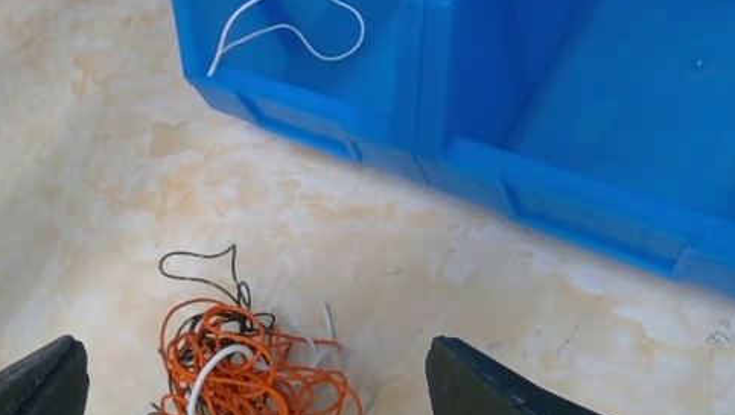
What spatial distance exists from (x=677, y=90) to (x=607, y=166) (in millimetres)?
49

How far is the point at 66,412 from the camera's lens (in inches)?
4.86

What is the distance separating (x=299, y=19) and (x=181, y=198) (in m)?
0.132

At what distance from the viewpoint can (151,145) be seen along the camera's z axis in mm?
432

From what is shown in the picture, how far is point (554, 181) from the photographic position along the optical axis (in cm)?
27.1

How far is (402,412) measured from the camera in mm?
300

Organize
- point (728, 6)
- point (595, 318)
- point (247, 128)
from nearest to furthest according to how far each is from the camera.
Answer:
point (595, 318), point (728, 6), point (247, 128)

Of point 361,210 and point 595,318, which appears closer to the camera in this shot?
point 595,318

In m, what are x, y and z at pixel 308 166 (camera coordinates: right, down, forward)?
(-0.035, -0.023, 0.382)

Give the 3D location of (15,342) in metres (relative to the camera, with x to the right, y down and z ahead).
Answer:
(-0.224, 0.086, 0.389)

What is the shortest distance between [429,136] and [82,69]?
1.083 feet

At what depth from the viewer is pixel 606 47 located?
1.163ft

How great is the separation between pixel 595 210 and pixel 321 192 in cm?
15.5

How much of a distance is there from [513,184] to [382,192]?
95 mm

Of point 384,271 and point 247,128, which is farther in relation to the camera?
point 247,128

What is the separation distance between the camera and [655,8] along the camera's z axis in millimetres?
357

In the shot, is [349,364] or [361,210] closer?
[349,364]

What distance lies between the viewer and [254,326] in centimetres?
29.5

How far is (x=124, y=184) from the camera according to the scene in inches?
16.65

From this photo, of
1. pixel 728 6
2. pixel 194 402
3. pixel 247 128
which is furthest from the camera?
pixel 247 128

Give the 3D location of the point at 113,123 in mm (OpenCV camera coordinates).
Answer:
(-181, -60, 454)

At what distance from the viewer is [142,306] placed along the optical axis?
1.218 feet

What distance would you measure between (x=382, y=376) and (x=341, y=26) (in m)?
0.223
